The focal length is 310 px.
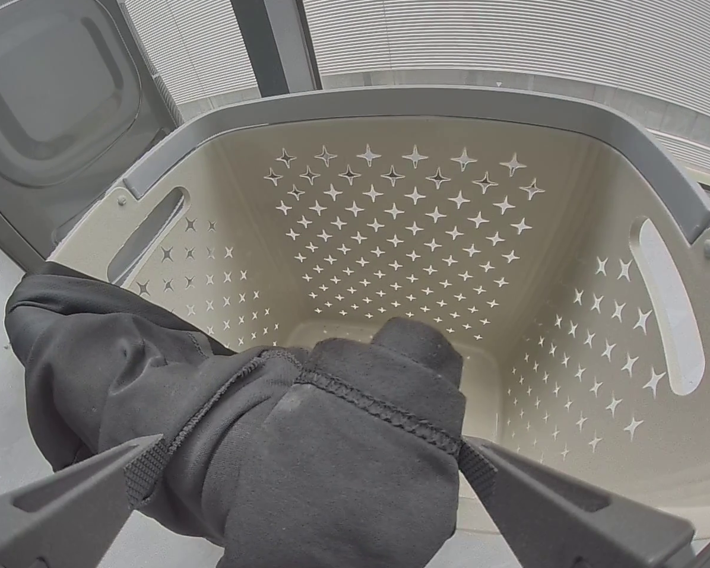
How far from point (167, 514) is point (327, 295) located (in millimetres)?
359

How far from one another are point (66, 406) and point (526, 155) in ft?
1.06

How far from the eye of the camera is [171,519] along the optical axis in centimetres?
9.3

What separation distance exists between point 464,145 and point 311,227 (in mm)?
182

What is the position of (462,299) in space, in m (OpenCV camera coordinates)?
(0.129, 0.018, 0.369)

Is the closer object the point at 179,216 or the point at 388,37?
the point at 179,216

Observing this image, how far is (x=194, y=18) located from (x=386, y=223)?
2.299ft

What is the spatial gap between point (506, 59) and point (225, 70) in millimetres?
635

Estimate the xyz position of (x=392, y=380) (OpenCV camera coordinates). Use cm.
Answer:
(1.1, 2.9, 9.0)

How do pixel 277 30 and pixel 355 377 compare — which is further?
pixel 277 30

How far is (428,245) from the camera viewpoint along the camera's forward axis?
1.055 feet

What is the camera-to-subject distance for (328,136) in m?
0.25

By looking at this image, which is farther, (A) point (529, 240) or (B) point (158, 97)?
(B) point (158, 97)

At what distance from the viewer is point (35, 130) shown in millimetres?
231

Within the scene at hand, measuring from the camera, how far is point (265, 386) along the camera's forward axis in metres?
0.10

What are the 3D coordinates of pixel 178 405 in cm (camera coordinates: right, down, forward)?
(-6.2, 4.4, 9.4)

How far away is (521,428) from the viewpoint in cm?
30.5

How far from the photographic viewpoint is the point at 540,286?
0.29 metres

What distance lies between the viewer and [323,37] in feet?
1.80

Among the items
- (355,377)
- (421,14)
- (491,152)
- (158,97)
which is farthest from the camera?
(421,14)

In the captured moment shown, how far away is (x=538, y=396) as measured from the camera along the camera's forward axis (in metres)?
0.28

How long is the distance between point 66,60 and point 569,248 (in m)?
0.63

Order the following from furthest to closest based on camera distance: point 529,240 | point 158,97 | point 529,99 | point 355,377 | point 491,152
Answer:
point 158,97 > point 529,240 > point 491,152 > point 529,99 > point 355,377
